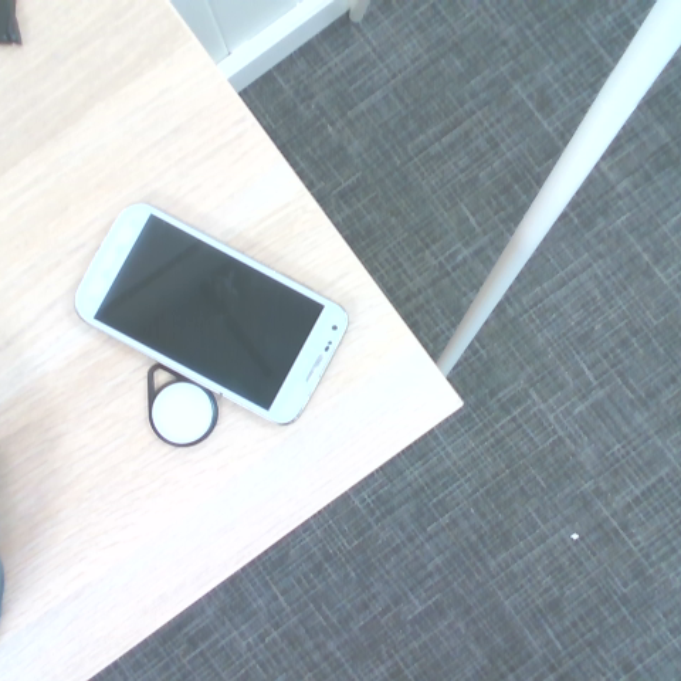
After a quarter turn to the left, which edge would the white phone be closer to, the bottom or top? Answer in JSON.
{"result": "bottom"}
If you stood where the camera is, facing the same way, which way, left or right, would you turn your head to look straight at the white phone? Answer in JSON.
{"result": "left"}
With a close-up lens at one fixed working distance, which of the white phone or the round tag located at (183, 412) would take less scanning to image completely? Answer in JSON.
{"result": "the round tag"}
